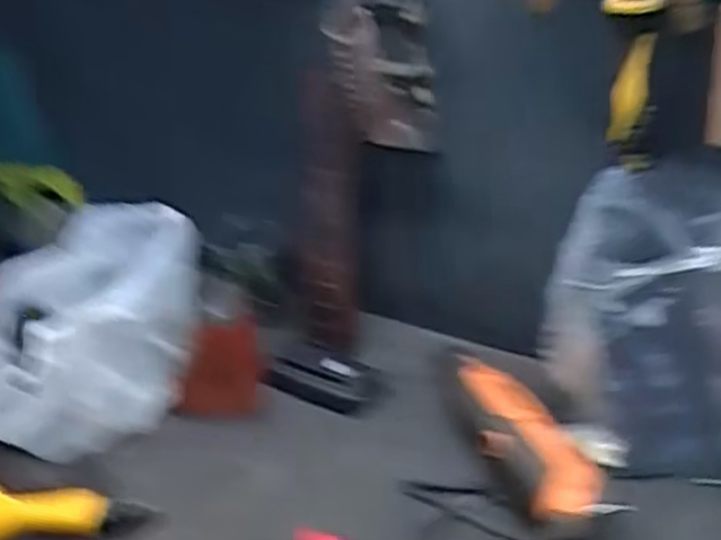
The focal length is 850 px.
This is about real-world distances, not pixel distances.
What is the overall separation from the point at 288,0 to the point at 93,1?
28.0 centimetres

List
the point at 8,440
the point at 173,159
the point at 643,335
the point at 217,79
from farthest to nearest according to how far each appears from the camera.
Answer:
the point at 173,159 > the point at 217,79 > the point at 8,440 > the point at 643,335

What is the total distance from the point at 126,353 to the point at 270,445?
0.460 feet

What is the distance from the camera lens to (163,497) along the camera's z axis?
67.2cm

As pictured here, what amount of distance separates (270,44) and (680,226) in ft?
1.192

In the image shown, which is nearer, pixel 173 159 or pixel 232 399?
pixel 232 399

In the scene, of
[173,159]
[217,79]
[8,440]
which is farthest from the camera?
[173,159]

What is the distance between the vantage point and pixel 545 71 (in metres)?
0.627

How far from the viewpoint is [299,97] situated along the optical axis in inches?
29.79

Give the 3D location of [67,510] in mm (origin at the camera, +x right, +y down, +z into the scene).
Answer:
(-211, 178, 652)

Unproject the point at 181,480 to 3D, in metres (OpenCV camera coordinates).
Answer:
(-0.138, 0.166, 0.684)

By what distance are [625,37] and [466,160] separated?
0.175 metres

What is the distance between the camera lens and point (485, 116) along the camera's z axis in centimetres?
67.1

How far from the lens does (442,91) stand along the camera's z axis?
2.169 ft

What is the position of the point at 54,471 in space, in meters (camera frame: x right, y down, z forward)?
(-0.242, 0.165, 0.721)

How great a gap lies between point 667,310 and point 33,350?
0.459 m

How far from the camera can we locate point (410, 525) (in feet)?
1.890

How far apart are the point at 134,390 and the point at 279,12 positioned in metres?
0.331

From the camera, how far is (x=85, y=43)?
0.918 meters

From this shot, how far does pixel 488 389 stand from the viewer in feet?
2.176

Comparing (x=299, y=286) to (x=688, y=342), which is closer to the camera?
(x=688, y=342)

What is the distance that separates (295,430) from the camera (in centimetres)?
71.8

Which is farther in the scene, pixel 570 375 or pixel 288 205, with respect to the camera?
pixel 288 205
